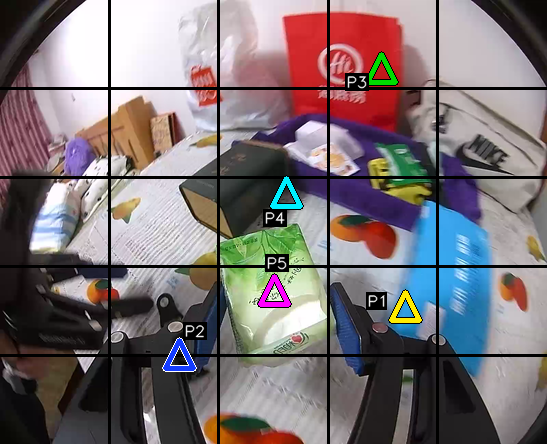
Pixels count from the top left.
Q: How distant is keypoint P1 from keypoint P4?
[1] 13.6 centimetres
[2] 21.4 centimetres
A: [2] 21.4 centimetres
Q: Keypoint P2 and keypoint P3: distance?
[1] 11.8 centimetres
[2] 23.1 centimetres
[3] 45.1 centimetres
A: [3] 45.1 centimetres
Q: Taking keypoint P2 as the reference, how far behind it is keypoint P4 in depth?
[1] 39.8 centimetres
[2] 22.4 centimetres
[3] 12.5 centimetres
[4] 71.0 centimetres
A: [2] 22.4 centimetres
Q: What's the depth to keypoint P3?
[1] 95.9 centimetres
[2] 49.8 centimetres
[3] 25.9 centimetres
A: [3] 25.9 centimetres
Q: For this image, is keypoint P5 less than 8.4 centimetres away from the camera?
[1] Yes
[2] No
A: [2] No
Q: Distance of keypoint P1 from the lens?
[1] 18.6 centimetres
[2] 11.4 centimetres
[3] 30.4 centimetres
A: [2] 11.4 centimetres
